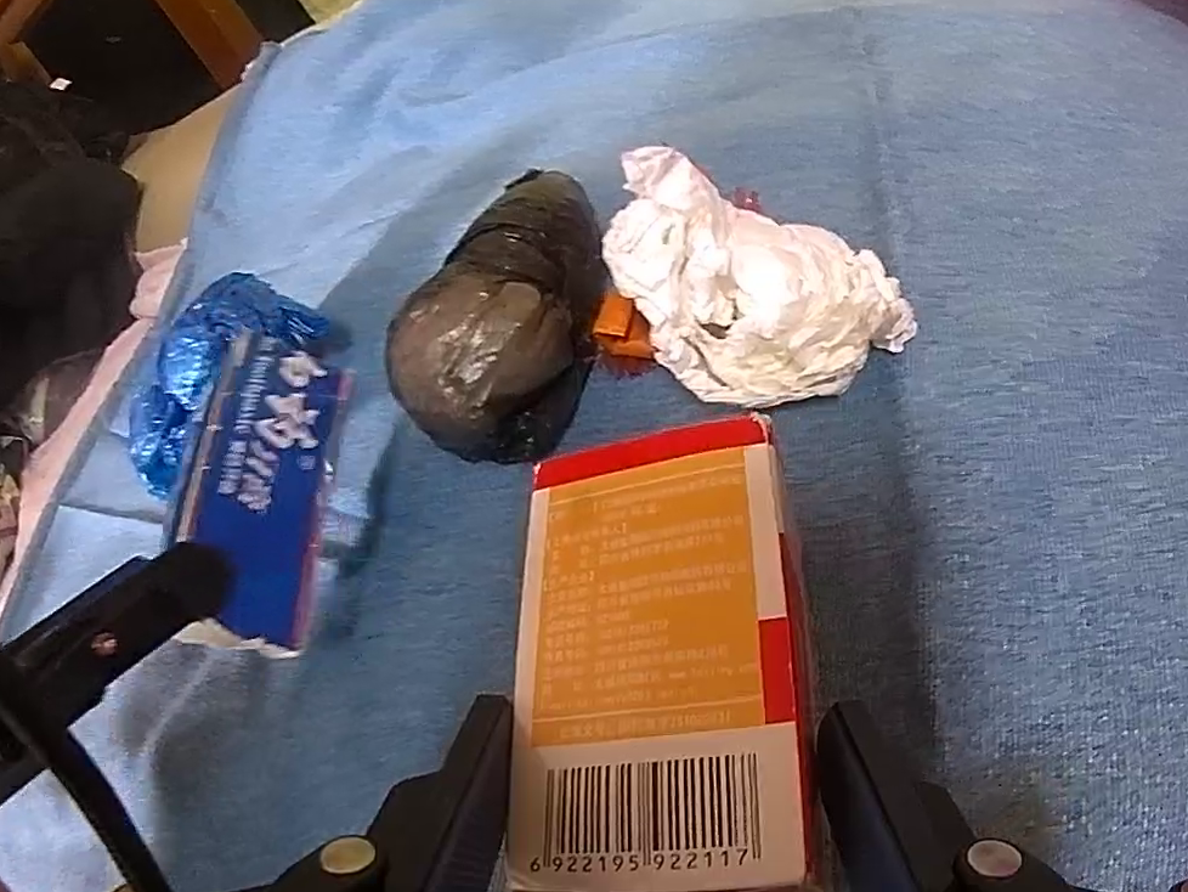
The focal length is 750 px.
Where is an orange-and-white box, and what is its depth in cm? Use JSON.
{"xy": [665, 703], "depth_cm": 10.6}
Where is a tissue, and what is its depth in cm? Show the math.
Pixel: (759, 308)
Edges: (606, 231), (862, 365)
Apparent size = sqrt((862 - 606)^2 + (365 - 231)^2) = 289 px
Physical size ≈ 6.7 cm
Depth = focal length * physical size / apparent size = 750 * 6.7 / 289 = 17.4 cm
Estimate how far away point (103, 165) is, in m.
0.53
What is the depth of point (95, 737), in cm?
23.9
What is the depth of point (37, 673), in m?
0.11
